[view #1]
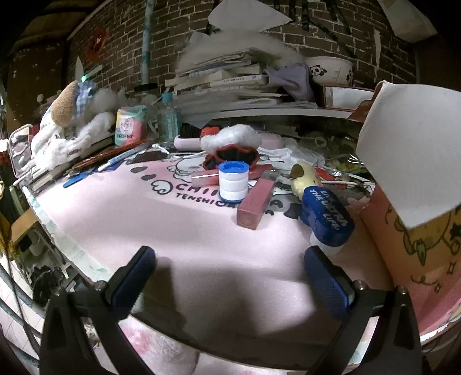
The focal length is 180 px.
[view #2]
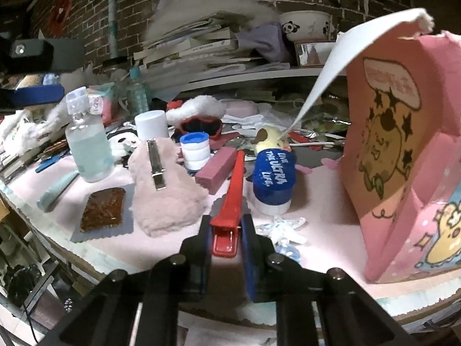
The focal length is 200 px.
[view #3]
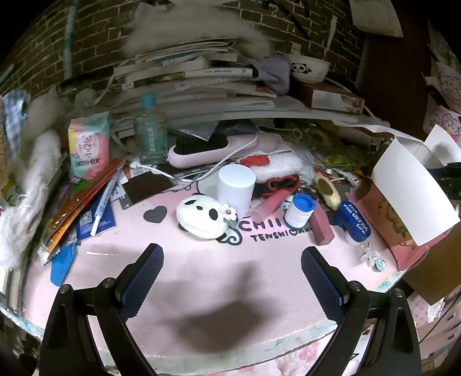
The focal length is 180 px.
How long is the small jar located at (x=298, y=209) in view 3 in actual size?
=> around 4.3 cm
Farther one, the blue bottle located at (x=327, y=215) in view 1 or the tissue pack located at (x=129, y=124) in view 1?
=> That would be the tissue pack.
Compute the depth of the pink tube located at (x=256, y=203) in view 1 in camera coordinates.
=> Its depth is about 14.7 cm.
